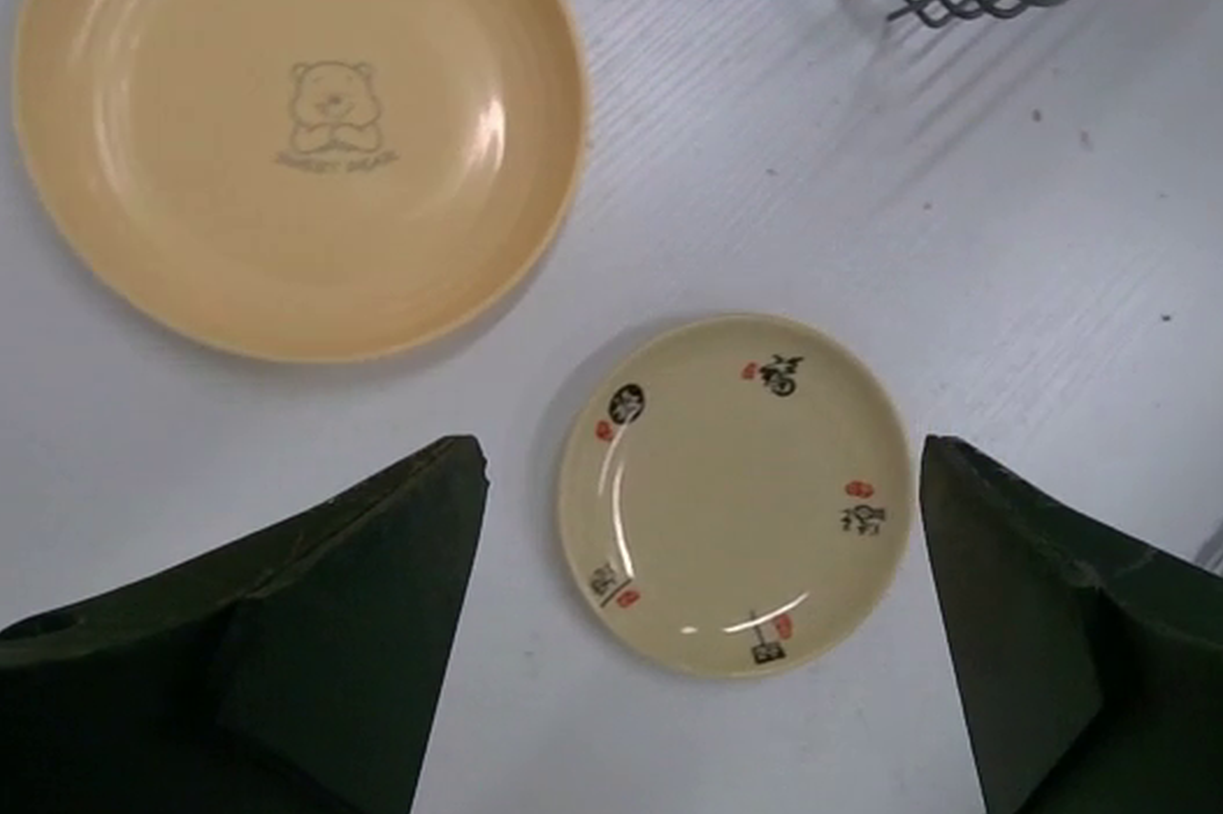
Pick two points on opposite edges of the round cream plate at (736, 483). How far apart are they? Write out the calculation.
Actual size: about 15.2 cm
Edge pixels: (736, 316), (736, 676)
Size in pixels = 676 - 316 = 360 px
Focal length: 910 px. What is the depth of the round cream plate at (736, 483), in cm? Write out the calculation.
Depth = focal length * actual size / size in pixels = 910 * 15.2 / 360 = 38.4 cm
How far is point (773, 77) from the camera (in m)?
0.397
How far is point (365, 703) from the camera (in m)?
0.104
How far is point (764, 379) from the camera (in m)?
0.395
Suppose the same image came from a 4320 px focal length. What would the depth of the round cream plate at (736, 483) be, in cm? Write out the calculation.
Depth = focal length * actual size / size in pixels = 4320 * 15.2 / 360 = 182.4 cm
